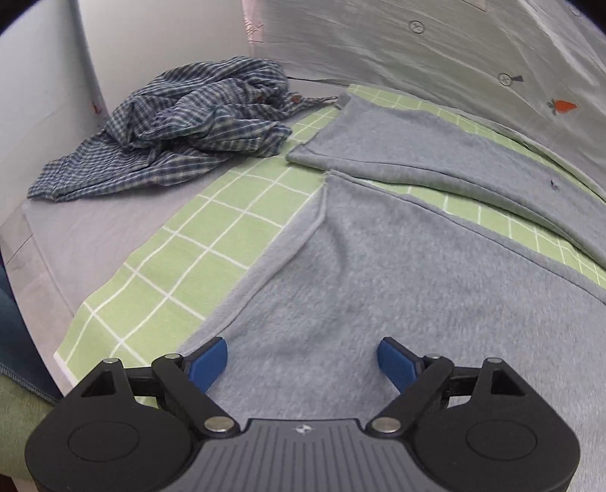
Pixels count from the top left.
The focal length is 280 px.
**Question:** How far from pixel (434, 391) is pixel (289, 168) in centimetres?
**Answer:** approx. 24.8 cm

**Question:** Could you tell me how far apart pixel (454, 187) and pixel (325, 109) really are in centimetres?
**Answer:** approx. 24.3 cm

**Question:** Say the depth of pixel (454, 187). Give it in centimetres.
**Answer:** approx. 24.9 cm

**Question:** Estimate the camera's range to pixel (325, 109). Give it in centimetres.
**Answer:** approx. 38.3 cm

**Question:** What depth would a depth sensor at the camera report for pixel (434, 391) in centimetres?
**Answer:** approx. 7.3 cm

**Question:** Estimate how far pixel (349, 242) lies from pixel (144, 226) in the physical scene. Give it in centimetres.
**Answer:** approx. 17.8 cm

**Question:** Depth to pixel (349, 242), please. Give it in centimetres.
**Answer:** approx. 20.7 cm

